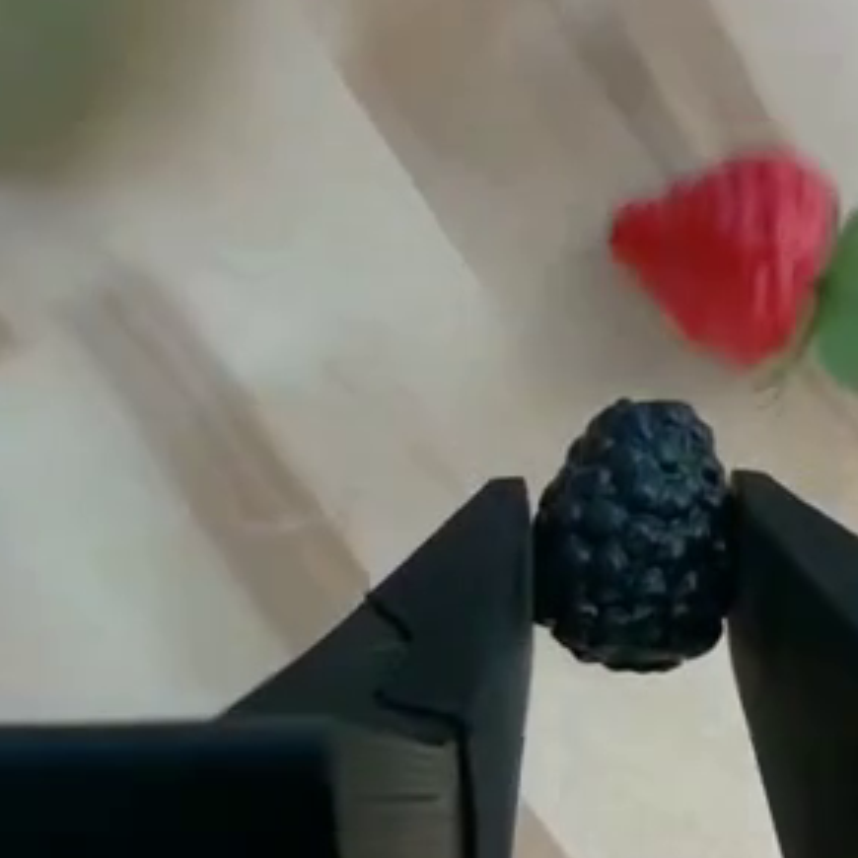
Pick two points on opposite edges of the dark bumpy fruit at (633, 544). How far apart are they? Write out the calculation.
True span ≈ 2.6 cm
Edges: (633, 403), (633, 670)
Span in the image = 670 − 403 = 267 px
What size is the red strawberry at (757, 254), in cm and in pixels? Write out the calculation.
True span ≈ 2.9 cm
Edges: (659, 300), (836, 217)
Span in the image = √((836 − 659)² + (300 − 217)²) = 195 px
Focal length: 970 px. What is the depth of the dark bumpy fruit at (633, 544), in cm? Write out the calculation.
Distance = focal length × true span / span in the image = 970 × 2.6 / 267 = 9.4 cm
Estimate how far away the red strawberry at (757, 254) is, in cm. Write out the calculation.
Distance = focal length × true span / span in the image = 970 × 2.9 / 195 = 14.4 cm
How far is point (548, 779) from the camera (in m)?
0.172
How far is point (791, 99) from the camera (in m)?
0.166
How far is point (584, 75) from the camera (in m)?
0.164
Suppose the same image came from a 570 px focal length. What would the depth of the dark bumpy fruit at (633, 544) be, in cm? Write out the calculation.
Distance = focal length × true span / span in the image = 570 × 2.6 / 267 = 5.6 cm
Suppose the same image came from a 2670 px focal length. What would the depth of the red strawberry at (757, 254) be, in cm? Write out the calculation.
Distance = focal length × true span / span in the image = 2670 × 2.9 / 195 = 39.7 cm
